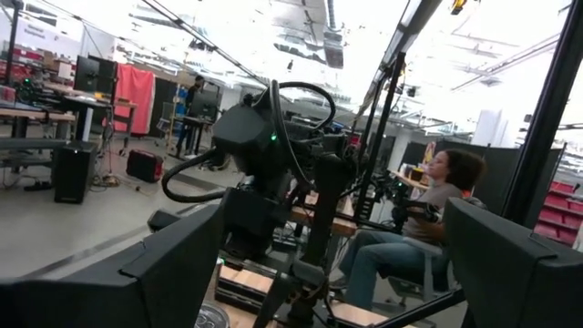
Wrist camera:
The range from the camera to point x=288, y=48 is 5.4 m.
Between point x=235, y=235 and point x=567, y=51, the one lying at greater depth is point x=567, y=51.
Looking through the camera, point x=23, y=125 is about 3.2 m away.
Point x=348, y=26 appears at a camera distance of 4.4 m.
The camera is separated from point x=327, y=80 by 5.3 m.
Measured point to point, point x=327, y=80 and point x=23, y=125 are 4.3 m apart.
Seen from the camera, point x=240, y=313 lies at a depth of 0.7 m.
